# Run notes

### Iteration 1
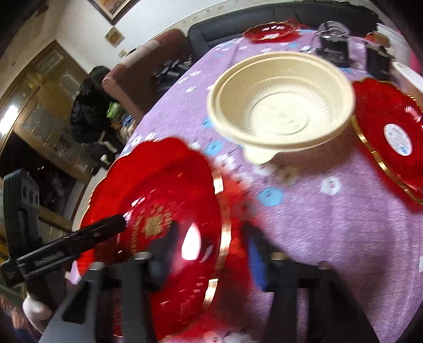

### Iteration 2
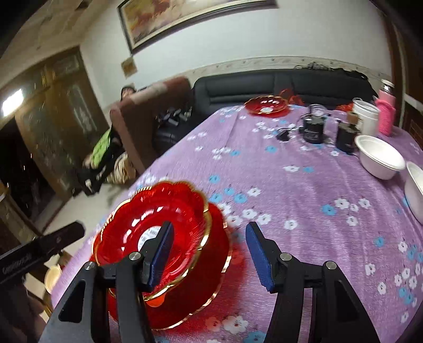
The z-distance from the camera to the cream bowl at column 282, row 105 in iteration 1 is 16 centimeters.
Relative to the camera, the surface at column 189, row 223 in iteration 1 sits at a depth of 14 centimeters.
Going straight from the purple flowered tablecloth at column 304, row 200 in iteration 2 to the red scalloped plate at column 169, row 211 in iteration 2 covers 20 centimeters.
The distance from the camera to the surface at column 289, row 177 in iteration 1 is 13 centimeters.
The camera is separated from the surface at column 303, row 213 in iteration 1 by 11 centimeters.
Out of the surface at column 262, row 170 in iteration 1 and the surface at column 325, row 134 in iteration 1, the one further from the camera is the surface at column 262, row 170 in iteration 1.
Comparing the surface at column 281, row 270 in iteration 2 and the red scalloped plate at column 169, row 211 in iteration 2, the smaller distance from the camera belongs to the surface at column 281, row 270 in iteration 2.
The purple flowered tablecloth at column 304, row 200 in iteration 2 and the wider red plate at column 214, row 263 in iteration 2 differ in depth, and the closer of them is the wider red plate.
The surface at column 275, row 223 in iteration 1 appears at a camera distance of 11 centimeters.
